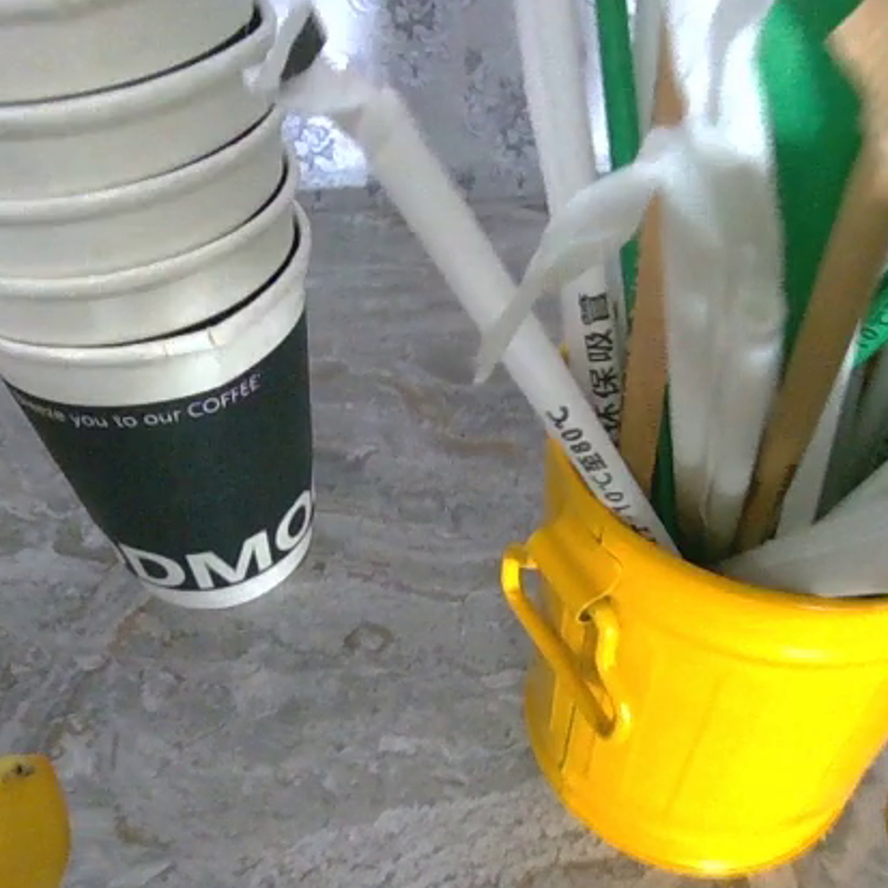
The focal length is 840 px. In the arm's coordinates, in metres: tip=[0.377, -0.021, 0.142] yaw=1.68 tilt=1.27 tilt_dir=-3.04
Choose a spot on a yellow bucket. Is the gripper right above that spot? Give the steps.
Yellow bucket: pixel (725, 710)
Spot straight below the gripper: below the picture
Offset right in the picture ≈ 0.045 m
Offset up in the picture ≈ 0.037 m
Picture right, in the arm's axes = (cos(yaw), sin(yaw)) = (cos(1.68), sin(1.68)) = (-0.109, 0.994)
Picture up, in the arm's axes = (-sin(yaw), cos(yaw)) = (-0.994, -0.109)
Move = offset right * picture right + offset up * picture up = 0.045 * (-0.109, 0.994) + 0.037 * (-0.994, -0.109) = (-0.042, 0.041) m
Target = tip + move = (0.377, -0.021) + (-0.042, 0.041) = (0.335, 0.020) m
Length of the move = sqrt((-0.042)^2 + 0.041^2) = 0.059 m
Lined up (within 0.02 m)? 0.059 >= 0.02, so no
